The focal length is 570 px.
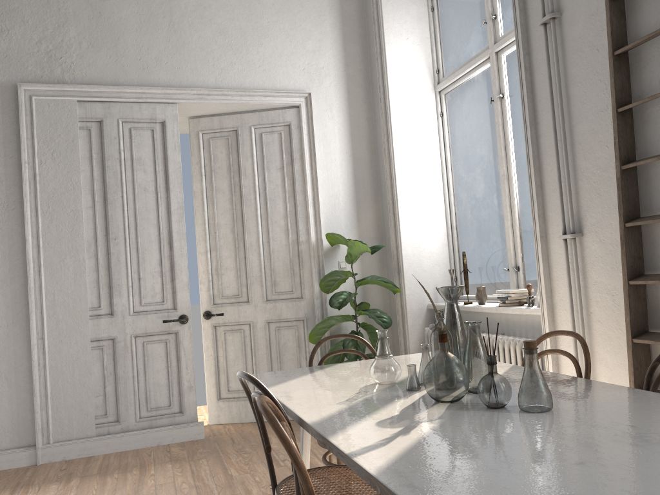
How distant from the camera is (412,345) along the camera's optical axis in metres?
4.96

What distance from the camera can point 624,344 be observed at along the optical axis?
2716 mm

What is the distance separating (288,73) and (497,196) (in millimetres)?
2174

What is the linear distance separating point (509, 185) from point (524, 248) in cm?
49

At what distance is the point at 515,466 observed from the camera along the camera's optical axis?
1279 millimetres

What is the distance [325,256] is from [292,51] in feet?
6.19

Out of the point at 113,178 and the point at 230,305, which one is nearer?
the point at 113,178

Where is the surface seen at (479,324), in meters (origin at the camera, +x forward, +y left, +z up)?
(2.06, -0.54, -0.26)

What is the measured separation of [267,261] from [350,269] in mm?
766

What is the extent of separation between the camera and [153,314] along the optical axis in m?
4.69

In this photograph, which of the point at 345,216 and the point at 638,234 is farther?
the point at 345,216

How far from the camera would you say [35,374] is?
4.35m

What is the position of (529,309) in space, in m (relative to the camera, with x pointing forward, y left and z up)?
(3.69, -1.29, -0.37)

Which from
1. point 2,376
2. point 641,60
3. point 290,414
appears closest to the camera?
point 290,414

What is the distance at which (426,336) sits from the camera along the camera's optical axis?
4846 millimetres

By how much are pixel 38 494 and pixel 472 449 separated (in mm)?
3323

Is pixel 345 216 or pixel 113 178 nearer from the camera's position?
pixel 113 178

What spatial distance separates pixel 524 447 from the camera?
1.41 metres

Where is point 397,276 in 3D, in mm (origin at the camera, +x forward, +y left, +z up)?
(5054, -601, -210)

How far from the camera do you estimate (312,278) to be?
201 inches

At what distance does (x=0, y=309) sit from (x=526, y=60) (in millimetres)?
4073

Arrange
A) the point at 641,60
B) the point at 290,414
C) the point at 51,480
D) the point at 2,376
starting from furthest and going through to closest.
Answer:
the point at 2,376 → the point at 51,480 → the point at 641,60 → the point at 290,414

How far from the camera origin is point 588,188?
287cm
